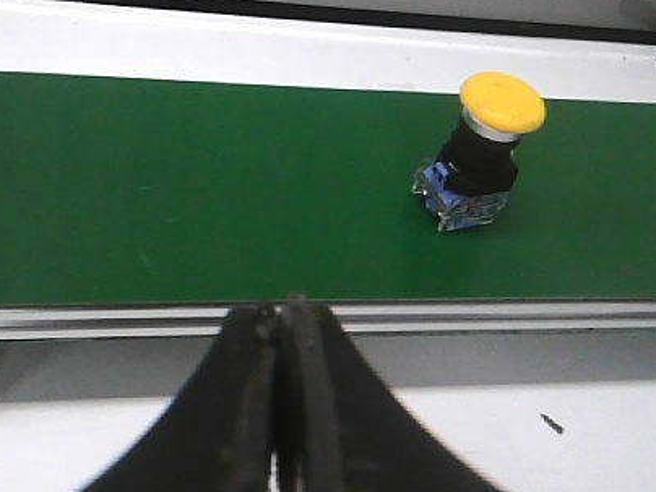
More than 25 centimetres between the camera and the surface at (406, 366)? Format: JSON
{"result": true}
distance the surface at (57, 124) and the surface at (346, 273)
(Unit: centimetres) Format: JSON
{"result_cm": 15.8}
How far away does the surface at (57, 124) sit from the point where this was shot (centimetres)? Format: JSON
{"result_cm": 37.7}
